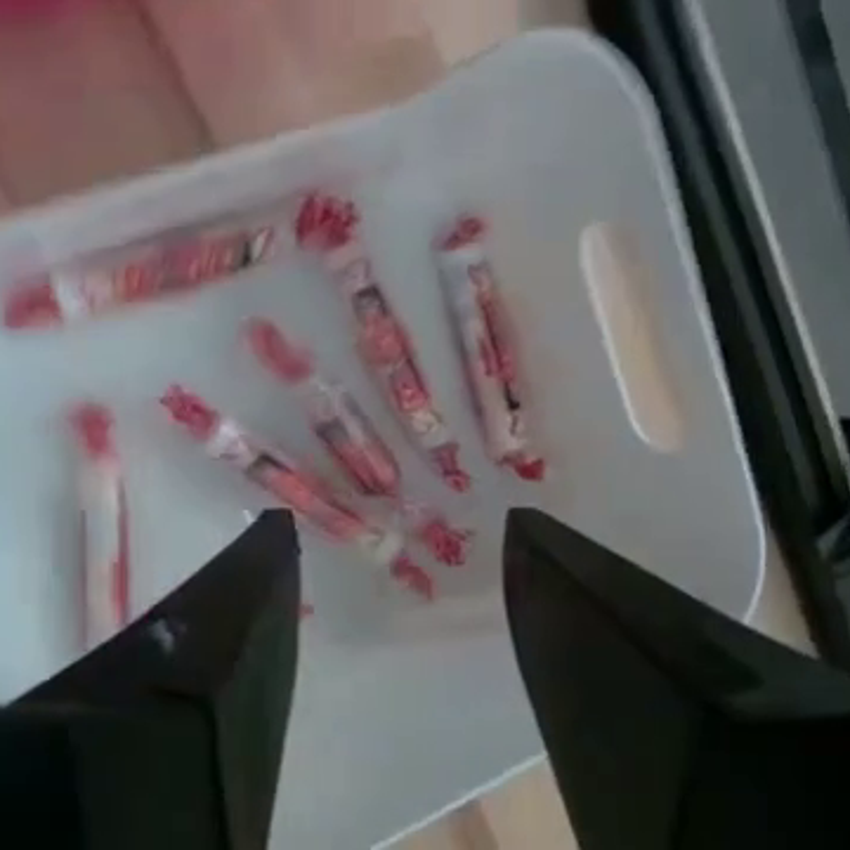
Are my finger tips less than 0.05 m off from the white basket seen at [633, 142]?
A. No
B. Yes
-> A.
